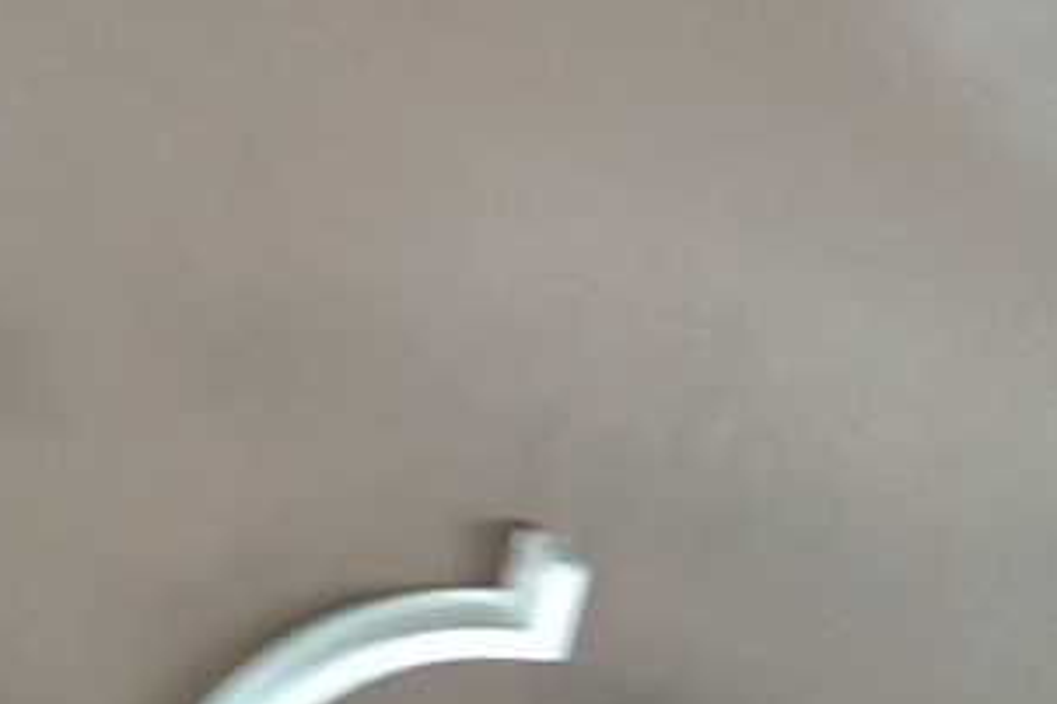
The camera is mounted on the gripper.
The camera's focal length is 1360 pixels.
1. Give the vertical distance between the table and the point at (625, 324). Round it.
Approximately 0 cm
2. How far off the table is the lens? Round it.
Approximately 33 cm
